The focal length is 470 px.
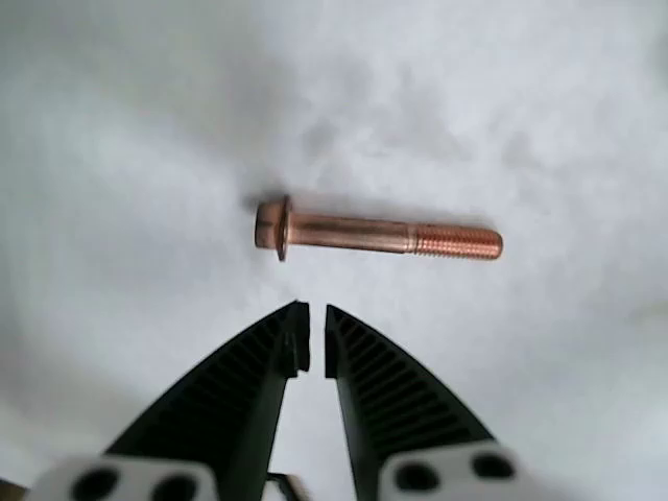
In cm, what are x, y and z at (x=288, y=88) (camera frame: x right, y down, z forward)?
(-1.2, -4.4, 12.8)

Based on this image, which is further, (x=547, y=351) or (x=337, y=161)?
(x=547, y=351)

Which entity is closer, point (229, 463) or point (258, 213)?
point (229, 463)

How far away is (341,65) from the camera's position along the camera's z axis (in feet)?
0.40

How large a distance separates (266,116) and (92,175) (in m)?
0.06

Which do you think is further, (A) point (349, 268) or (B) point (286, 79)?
(A) point (349, 268)

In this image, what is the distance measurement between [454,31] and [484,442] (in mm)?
94

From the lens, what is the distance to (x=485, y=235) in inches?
5.81

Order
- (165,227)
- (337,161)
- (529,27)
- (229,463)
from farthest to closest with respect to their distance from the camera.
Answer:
(165,227)
(337,161)
(529,27)
(229,463)

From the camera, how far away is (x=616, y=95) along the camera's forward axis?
0.12 m

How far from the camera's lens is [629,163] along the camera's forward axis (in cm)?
13.3

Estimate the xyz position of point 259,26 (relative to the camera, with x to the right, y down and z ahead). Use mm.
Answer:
(-19, -56, 119)

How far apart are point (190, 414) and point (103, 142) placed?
3.64 inches

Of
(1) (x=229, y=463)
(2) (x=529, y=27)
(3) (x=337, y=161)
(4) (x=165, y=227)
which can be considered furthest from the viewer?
(4) (x=165, y=227)

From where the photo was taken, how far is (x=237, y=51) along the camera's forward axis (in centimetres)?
12.3

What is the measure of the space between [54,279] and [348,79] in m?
0.14

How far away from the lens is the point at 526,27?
11.5cm

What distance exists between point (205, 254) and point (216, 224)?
1.4cm

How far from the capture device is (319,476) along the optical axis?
0.25 metres

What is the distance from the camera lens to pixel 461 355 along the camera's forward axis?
186mm

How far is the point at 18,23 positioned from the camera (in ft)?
0.41

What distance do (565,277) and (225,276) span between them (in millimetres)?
117

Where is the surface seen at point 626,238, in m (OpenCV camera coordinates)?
(0.091, -0.004, 0.147)
